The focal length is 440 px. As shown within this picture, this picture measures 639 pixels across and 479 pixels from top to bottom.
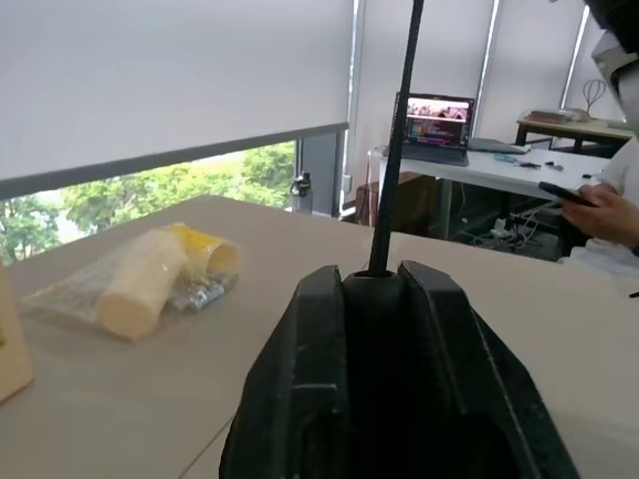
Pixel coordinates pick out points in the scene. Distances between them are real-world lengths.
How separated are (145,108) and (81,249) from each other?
34.7cm

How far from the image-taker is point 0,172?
63.2cm

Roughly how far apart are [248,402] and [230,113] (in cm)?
100.9

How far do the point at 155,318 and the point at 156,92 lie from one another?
1.858ft

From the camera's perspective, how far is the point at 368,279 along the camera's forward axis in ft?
0.28

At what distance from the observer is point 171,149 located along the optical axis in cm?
89.4

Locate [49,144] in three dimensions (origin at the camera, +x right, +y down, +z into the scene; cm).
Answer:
(-41.6, -14.7, 68.2)

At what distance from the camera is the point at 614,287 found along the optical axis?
0.62 m

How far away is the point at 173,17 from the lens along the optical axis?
0.81 meters

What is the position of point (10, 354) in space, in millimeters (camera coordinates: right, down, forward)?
(-231, 86, 329)

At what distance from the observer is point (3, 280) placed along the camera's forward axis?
1.039 feet

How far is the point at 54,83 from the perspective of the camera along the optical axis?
662 millimetres

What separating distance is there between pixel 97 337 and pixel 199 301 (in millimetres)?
100

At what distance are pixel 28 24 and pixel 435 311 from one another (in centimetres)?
75.2

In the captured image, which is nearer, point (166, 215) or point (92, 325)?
point (92, 325)

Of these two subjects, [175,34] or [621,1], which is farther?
[175,34]

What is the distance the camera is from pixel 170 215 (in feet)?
2.47

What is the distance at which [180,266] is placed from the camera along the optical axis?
458 millimetres

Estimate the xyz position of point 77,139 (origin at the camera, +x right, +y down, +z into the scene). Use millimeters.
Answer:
(-394, -162, 721)

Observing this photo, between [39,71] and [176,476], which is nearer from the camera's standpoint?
[176,476]

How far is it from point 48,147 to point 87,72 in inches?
5.32

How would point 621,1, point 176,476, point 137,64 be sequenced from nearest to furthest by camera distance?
1. point 621,1
2. point 176,476
3. point 137,64

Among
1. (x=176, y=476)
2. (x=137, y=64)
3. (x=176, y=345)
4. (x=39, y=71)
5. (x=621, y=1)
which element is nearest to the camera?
(x=621, y=1)
